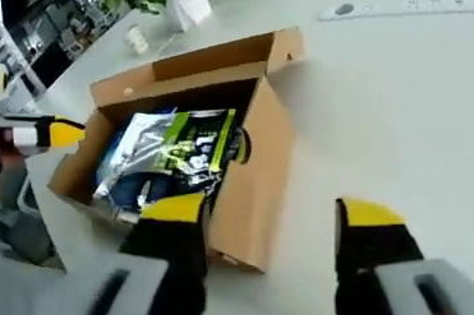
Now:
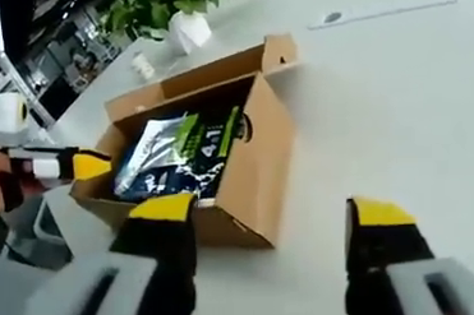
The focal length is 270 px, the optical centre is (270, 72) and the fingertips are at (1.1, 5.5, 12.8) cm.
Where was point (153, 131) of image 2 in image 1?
[140, 127]
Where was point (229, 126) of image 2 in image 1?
[224, 134]
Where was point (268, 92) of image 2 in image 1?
[270, 95]
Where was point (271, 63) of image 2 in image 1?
[277, 61]
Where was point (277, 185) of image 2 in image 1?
[274, 204]
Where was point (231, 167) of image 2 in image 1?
[224, 194]
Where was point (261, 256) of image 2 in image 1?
[252, 281]
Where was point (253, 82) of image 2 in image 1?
[256, 85]
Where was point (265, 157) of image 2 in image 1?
[262, 173]
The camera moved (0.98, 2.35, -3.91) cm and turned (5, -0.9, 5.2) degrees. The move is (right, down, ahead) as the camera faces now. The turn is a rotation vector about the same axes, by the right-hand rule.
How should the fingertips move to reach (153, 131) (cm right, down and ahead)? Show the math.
Same point in image 1: (140, 127)
Lens distortion: noticeable, but triangulation still works here
Corrected for the turn = (140, 127) rotated by (-5, 0.9, -5.2) degrees = (149, 163)
Disparity in y = 163 - 131 = 32 px
Pixels from centre = 163 - 72 = 91 px
Depth = (focal length × move down - pixels from centre × move ahead) / disparity = (270 × 2.35 - 91 × (-3.91)) / 32 = (634.5 - (-355.81)) / 32 = 990.31 / 32 = 30.9 cm
Right of the camera ≈ -14.6 cm
Down from the camera ≈ 7.5 cm
From the fingertips = (right, down, depth) - fingertips = (-14.6, 7.5, 30.9) - (1.1, 5.5, 12.8) = (-15.7, 2.0, 18.1) cm
If I closed now, would that point be between the fingertips? no
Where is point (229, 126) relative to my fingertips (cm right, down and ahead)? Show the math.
Same point in image 1: (224, 134)
Lens distortion: small
Corrected for the turn = (224, 134) rotated by (-5, 0.9, -5.2) degrees = (234, 163)
Disparity in y = 163 - 126 = 37 px
Pixels from centre = 163 - 72 = 91 px
Depth = (focal length × move down - pixels from centre × move ahead) / disparity = (270 × 2.35 - 91 × (-3.91)) / 37 = (634.5 - (-355.81)) / 37 = 990.31 / 37 = 26.8 cm
Right of the camera ≈ -4.2 cm
Down from the camera ≈ 5.6 cm
From the fingertips = (right, down, depth) - fingertips = (-4.2, 5.6, 26.8) - (1.1, 5.5, 12.8) = (-5.3, 0.1, 14.0) cm
If I closed now, would that point be between the fingertips? no
